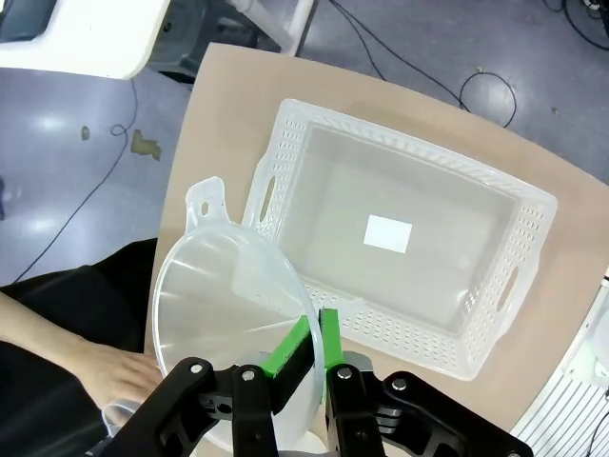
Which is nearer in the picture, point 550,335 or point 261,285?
point 261,285

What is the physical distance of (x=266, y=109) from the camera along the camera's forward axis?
0.402 m

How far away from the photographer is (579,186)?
0.318 metres

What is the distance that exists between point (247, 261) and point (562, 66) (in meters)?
1.409

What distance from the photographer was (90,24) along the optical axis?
45.0 cm

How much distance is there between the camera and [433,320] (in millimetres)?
398

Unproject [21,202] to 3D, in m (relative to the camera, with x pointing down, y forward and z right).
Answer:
(-0.221, 1.804, -2.011)

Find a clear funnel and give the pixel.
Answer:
[224, 313]

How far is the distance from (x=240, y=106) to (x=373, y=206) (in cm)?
20.8

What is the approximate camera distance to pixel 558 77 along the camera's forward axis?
955 millimetres

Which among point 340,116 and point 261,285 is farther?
point 340,116

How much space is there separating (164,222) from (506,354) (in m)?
0.510

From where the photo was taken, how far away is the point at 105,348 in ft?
1.328

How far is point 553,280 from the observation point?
0.347 metres

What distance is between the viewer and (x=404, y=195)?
0.380 m

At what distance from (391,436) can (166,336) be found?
160 millimetres

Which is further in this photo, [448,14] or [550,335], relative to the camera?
[448,14]

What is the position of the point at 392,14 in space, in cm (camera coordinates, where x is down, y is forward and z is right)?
(-81.3, 107.3, 31.2)
